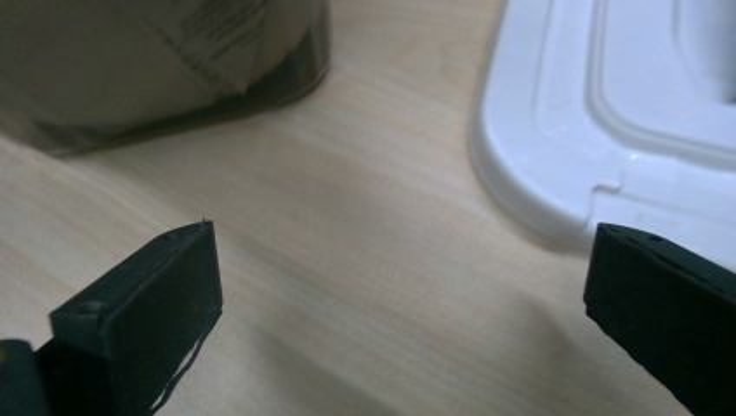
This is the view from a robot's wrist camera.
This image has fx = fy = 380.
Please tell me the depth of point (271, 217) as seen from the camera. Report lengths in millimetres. Around 126 mm.
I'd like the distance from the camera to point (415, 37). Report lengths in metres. Depth: 0.163 m.
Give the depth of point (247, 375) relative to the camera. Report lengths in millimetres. 104 mm.
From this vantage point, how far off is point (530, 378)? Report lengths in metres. Approximately 0.098 m.
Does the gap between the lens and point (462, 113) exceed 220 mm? no
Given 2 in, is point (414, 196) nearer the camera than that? no
